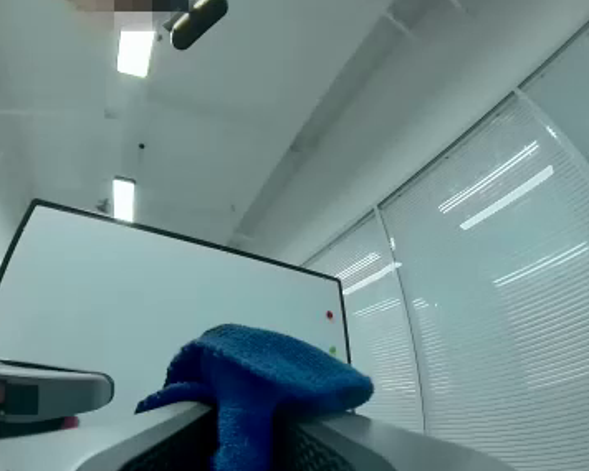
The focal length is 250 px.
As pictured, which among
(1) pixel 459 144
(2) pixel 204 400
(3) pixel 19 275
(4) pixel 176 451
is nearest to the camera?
(4) pixel 176 451

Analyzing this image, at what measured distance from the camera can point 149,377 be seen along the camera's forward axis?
47.2 cm

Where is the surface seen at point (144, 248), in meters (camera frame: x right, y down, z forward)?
(-0.428, 0.027, 0.641)

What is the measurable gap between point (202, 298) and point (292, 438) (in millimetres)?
662

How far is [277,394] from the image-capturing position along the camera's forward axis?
0.258 feet

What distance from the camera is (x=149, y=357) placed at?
0.499 metres

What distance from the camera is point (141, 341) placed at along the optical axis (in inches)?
20.00

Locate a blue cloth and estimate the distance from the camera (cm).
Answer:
[250, 422], 7.6 cm

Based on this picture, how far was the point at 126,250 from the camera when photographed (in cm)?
60.6

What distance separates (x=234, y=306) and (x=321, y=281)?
0.403 meters

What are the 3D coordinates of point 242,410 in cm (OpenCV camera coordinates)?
(-1.8, 6.6, 7.8)

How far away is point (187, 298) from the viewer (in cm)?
64.2

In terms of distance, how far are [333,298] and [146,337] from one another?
70.1 centimetres

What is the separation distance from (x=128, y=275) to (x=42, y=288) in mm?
231

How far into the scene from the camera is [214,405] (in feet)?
0.266

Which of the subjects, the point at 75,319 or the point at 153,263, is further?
the point at 153,263

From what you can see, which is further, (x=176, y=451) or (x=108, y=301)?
(x=108, y=301)

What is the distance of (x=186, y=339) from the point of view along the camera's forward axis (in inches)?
22.73
